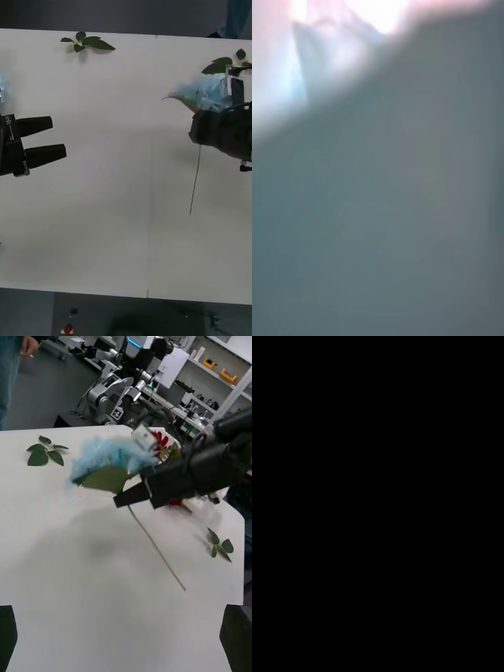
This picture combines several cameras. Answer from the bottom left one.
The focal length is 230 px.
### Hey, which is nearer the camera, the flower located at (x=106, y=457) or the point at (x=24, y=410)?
It looks like the flower located at (x=106, y=457) is nearer.

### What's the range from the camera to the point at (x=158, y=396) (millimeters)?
About 2986 millimeters.

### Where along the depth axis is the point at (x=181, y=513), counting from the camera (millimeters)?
Close to 765 millimeters.

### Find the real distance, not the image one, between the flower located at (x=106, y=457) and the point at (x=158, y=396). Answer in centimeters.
That's roughly 297.5 centimeters.

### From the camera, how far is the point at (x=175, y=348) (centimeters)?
It's 265.2 centimeters away.

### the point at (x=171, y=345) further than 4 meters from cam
No

